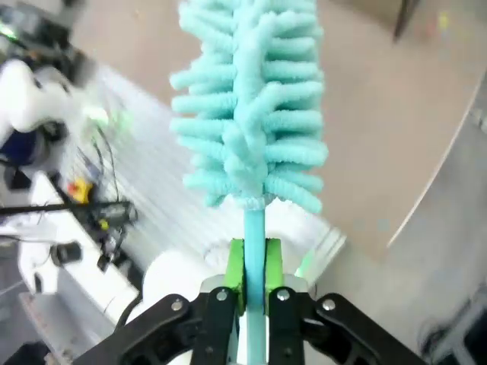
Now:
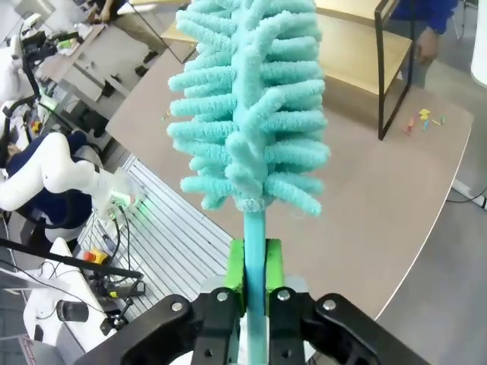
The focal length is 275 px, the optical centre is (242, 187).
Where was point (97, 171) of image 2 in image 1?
[67, 92]
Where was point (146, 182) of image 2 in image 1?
[123, 91]
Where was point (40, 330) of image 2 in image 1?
[39, 279]
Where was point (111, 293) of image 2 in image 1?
[102, 225]
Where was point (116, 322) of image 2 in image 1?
[112, 258]
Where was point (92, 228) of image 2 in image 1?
[73, 157]
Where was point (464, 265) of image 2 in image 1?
[460, 177]
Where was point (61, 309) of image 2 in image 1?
[55, 253]
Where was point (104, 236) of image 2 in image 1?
[87, 164]
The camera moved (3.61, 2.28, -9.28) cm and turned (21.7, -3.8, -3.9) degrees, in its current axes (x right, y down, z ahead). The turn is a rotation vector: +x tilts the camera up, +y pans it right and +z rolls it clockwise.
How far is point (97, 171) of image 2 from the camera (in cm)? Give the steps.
In image 1: (67, 92)
Lens distortion: too large to triangulate
Depth ≈ 91.9 cm
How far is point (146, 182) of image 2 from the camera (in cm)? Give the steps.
In image 1: (123, 91)
Lens distortion: too large to triangulate
Depth ≈ 105.1 cm
